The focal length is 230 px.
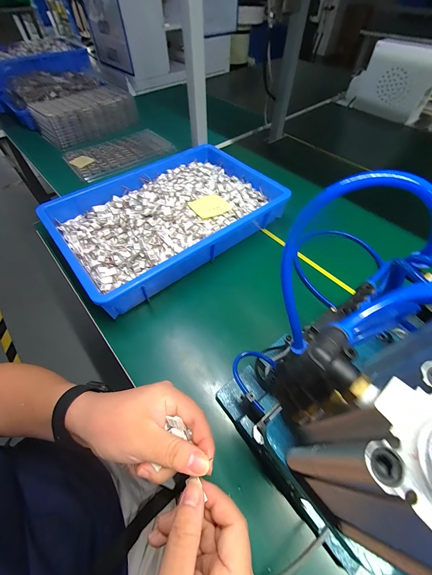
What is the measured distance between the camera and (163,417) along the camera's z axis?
0.718ft

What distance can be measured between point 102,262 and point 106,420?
27.5 centimetres

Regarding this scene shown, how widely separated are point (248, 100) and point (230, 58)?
8.95 inches

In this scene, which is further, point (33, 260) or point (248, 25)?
point (33, 260)

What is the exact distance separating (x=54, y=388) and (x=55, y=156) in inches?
35.64

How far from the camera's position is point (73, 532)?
0.946 ft

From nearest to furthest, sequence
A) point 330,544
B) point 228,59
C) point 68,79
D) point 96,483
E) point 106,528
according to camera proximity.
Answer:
point 330,544
point 106,528
point 96,483
point 68,79
point 228,59

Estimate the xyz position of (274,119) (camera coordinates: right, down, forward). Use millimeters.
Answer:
(189, -547, 757)

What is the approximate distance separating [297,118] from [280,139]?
28.8 centimetres

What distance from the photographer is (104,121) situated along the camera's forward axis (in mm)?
790

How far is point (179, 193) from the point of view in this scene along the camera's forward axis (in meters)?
0.520

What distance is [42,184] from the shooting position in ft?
3.159

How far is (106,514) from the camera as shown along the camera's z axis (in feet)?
1.084

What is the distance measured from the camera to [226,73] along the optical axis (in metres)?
1.247

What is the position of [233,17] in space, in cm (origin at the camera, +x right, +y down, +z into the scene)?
(8.2, -130.6, 112.8)

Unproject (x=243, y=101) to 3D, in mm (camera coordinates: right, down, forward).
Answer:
(152, -1046, 1311)

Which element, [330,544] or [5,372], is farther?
[5,372]

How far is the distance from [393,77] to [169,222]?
40.56 inches

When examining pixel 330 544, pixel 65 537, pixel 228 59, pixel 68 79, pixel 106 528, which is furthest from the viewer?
pixel 228 59

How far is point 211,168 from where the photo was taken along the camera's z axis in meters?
0.583

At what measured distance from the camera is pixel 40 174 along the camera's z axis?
92.6 cm

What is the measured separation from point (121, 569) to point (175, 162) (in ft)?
2.408

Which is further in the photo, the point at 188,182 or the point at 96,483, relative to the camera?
the point at 188,182
